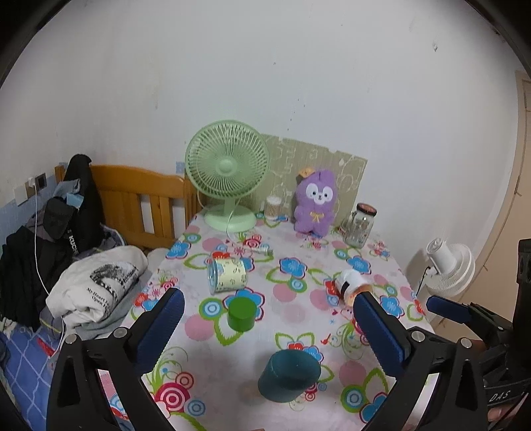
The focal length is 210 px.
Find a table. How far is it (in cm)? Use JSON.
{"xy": [298, 252], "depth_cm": 58.6}
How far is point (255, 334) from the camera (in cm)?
34.0
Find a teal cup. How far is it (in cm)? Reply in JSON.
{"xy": [287, 376], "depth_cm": 18.5}
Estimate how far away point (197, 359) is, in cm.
27.3
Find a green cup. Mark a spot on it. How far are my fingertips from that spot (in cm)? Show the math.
Where the fingertips would meet: at (267, 284), depth ≈ 13.1 cm
Green cup: at (241, 313), depth ≈ 32.6 cm
Ahead = object depth - fingertip depth = 32.6 - 13.1 = 19.5 cm
Right of the fingertips ≈ -4.4 cm
Down from the fingertips ≈ 10.5 cm
Straight-line distance = √(ahead² + right² + down²) = √(19.5² + (-4.4)² + 10.5²) = 22.6 cm
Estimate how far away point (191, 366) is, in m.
0.259
